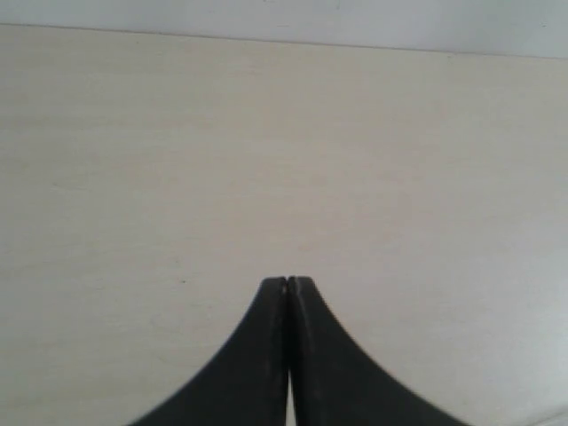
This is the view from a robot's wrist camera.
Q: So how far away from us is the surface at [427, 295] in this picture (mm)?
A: About 325 mm
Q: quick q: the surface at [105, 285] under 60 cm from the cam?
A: Yes
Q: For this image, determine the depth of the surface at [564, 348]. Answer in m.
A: About 0.333 m
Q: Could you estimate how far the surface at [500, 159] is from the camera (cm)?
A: About 42.5 cm
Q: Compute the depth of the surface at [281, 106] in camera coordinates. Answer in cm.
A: About 38.5 cm
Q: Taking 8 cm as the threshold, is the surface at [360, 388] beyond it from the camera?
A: No
